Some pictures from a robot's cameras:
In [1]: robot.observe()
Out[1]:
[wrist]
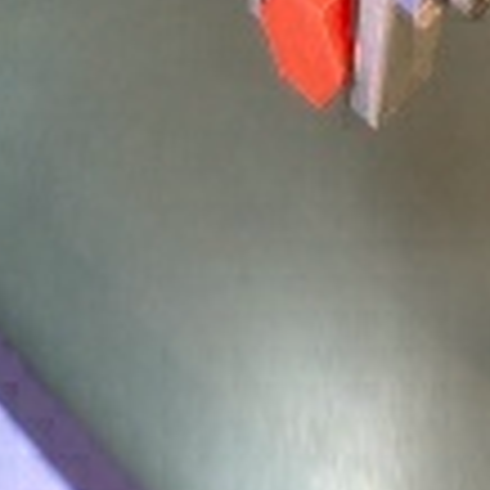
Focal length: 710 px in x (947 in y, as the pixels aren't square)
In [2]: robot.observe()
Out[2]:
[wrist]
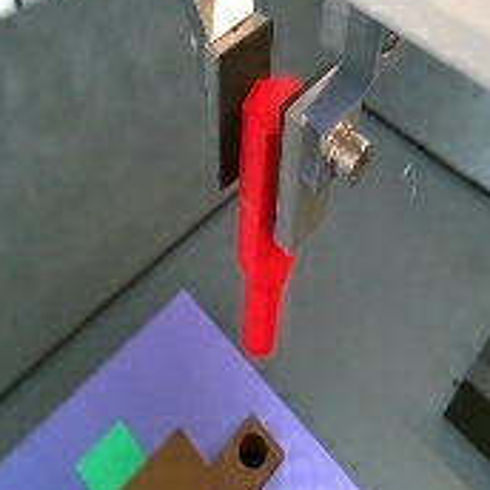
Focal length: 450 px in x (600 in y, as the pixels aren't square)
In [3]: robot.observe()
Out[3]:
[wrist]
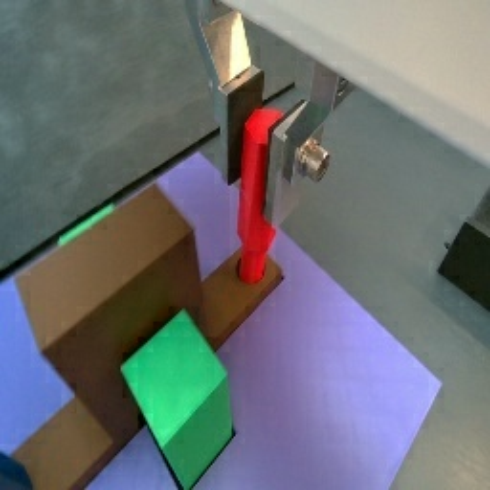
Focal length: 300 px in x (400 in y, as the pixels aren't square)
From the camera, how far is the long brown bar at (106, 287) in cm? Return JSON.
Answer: {"answer_cm": 10.6}
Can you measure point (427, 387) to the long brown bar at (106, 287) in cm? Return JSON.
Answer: {"answer_cm": 16.9}
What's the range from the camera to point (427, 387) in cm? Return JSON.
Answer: {"answer_cm": 16.4}
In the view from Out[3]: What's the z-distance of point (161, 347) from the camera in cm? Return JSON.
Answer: {"answer_cm": 12.2}
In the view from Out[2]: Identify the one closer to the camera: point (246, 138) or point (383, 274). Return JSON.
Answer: {"answer": "point (246, 138)"}
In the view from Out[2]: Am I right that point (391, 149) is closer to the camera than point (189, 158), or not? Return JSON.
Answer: {"answer": false}
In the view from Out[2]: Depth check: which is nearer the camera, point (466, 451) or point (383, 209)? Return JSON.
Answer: {"answer": "point (466, 451)"}
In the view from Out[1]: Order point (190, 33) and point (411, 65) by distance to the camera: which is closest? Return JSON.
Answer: {"answer": "point (411, 65)"}
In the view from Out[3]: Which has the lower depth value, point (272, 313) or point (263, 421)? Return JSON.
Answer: {"answer": "point (263, 421)"}
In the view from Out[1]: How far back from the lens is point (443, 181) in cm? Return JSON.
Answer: {"answer_cm": 24.4}
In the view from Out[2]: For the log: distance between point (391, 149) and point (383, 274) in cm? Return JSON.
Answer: {"answer_cm": 16.2}
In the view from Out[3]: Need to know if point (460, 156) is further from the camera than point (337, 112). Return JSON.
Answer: {"answer": false}
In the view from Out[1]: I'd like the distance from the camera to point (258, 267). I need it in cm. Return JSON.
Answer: {"answer_cm": 25.5}
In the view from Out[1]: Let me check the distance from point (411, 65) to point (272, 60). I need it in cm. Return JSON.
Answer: {"answer_cm": 13.6}
